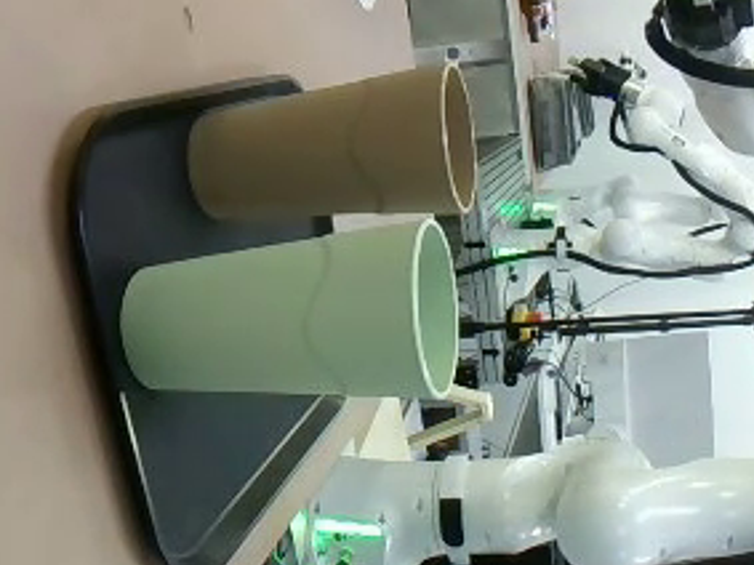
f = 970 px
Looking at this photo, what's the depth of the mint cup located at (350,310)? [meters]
0.416 meters
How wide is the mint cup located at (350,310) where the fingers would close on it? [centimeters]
6.9 centimeters
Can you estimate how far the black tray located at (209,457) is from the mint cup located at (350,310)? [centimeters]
21.9 centimeters
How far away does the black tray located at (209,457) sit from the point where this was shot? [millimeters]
596 millimeters
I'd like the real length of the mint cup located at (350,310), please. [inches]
6.5 inches
